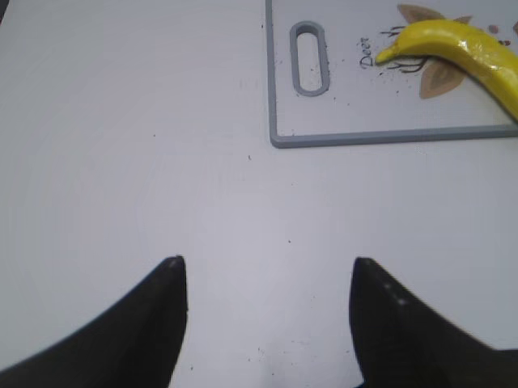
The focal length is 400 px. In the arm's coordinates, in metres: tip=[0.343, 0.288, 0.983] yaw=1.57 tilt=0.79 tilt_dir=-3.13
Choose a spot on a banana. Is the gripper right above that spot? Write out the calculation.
Banana: at (461, 44)
Spot straight below the gripper: (268, 338)
Offset right in the image: about 0.198 m
Offset up in the image: about 0.281 m
Image right, in the arm's axes = (cos(yaw), sin(yaw)) = (cos(1.57), sin(1.57)) = (0.001, 1.000)
Image up, in the arm's axes = (-sin(yaw), cos(yaw)) = (-1.000, 0.001)
Move = offset right * image right + offset up * image up = 0.198 * (0.001, 1.000) + 0.281 * (-1.000, 0.001) = (-0.281, 0.198) m
Goal = tip + move = (0.343, 0.288) + (-0.281, 0.198) = (0.062, 0.486) m
Length of the move = sqrt((-0.281)^2 + 0.198^2) = 0.344 m
Lined up (within 0.02 m)? 0.344 >= 0.02, so no
